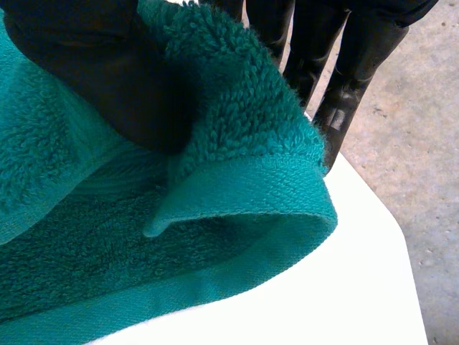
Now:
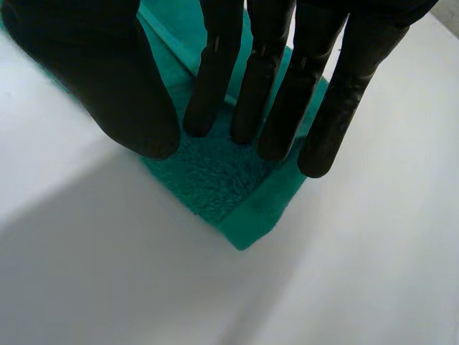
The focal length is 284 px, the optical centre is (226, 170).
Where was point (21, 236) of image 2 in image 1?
out of view
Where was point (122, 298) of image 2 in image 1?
out of view
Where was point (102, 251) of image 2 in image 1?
out of view
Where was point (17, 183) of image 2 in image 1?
out of view
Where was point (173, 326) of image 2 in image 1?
out of view
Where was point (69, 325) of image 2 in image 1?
out of view
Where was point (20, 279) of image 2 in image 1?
out of view
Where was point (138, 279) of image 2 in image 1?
out of view
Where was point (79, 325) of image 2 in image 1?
out of view
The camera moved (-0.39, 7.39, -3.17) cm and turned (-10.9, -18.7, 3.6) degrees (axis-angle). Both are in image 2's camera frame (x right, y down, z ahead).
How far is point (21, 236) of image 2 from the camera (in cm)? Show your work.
Match in image 1: out of view, so can't triangulate
Depth by eye ~ 11.7 cm
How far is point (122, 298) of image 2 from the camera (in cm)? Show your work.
Match in image 1: out of view, so can't triangulate
Depth by eye ~ 12.0 cm
